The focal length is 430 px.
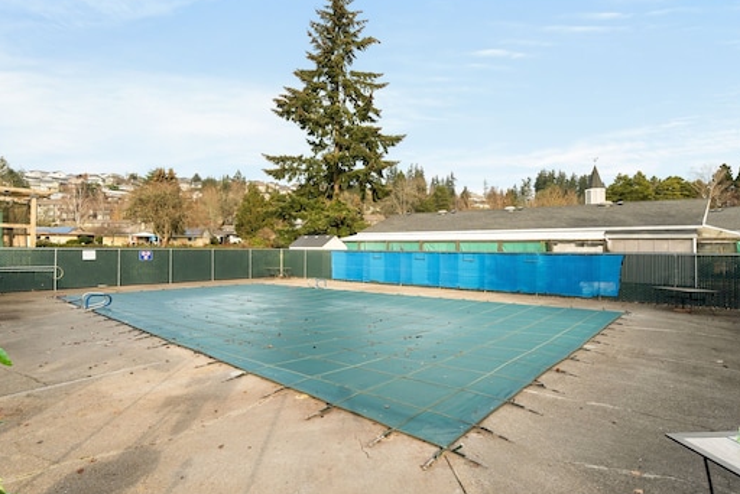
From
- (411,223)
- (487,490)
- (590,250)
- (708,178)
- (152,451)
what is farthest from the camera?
(708,178)

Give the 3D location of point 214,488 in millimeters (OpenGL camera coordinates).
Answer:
(-1320, -2052, -3634)

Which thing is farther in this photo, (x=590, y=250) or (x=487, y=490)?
(x=590, y=250)

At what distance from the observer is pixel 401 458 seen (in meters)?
4.21

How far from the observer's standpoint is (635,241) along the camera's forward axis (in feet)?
72.8

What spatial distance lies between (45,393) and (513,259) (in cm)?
1802

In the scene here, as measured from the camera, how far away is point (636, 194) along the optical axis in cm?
5343

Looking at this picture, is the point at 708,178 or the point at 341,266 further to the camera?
the point at 708,178

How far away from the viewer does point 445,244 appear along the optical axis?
2988 centimetres

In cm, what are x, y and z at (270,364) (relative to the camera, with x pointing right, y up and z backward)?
(-175, -208, -754)

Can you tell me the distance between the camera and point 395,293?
1987cm

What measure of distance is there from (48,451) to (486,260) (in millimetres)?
18647

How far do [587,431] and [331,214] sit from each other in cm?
3148

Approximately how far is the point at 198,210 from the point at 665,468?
59.5 metres

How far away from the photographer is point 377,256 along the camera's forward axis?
24984 mm

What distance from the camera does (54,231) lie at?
56167 millimetres

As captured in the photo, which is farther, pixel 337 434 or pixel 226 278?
pixel 226 278

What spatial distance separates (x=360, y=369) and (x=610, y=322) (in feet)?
28.0

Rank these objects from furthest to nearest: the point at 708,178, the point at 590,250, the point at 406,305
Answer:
the point at 708,178, the point at 590,250, the point at 406,305

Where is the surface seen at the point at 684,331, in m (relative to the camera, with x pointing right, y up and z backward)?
(8.06, -2.16, -11.02)

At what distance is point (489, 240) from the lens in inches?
1102

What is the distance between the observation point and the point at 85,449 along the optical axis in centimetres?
433

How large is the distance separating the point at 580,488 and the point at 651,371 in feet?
15.4
